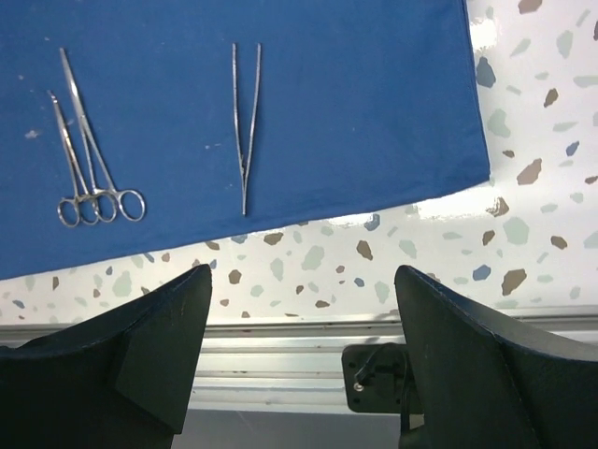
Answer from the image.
How far away does the aluminium rail near (280, 327) sit from the point where this was shot? Answer "skip" if you can't see it.
=> 0.361 m
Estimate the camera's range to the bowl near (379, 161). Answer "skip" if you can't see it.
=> skip
